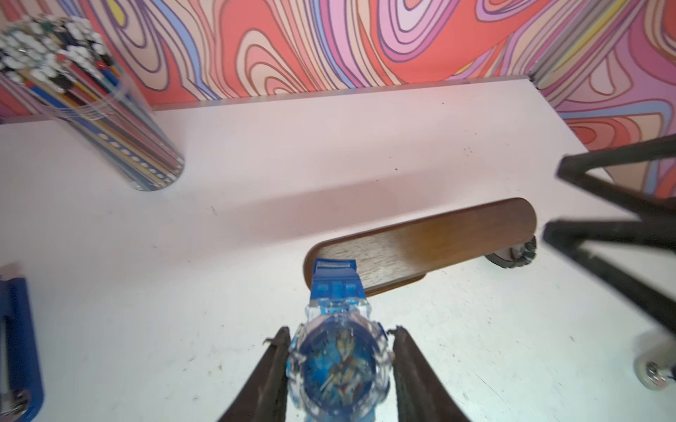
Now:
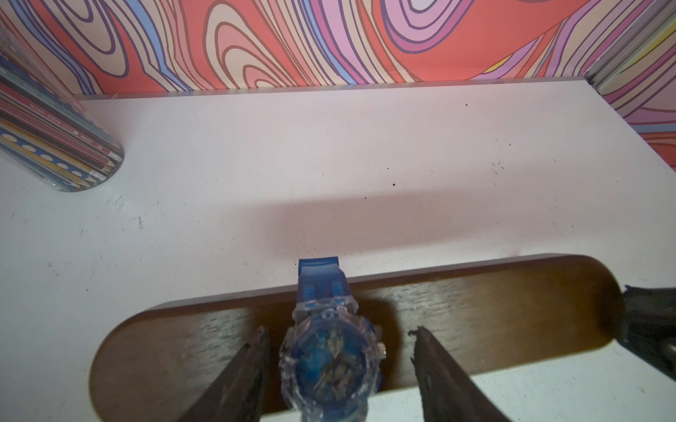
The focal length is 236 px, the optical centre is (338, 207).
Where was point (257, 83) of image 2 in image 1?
[275, 91]
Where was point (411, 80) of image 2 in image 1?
[398, 83]
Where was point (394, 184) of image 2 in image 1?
[396, 168]
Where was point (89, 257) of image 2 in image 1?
[182, 238]
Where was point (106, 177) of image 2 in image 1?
[176, 178]
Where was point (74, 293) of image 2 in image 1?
[180, 264]
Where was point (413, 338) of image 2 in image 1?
on the gripper
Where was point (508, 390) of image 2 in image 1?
[480, 295]
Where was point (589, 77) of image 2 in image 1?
[531, 75]
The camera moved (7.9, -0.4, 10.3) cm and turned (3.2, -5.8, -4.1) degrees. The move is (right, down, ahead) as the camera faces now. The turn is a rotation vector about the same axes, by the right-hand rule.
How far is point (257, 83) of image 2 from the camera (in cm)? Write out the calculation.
Match in image 1: (275, 91)
Lens distortion: small, but non-square pixels can throw off triangulation
Depth by eye ≈ 42.3 cm
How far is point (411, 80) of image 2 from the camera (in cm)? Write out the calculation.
Match in image 1: (398, 83)
Lens distortion: small, but non-square pixels can throw off triangulation
Depth by eye ≈ 47.5 cm
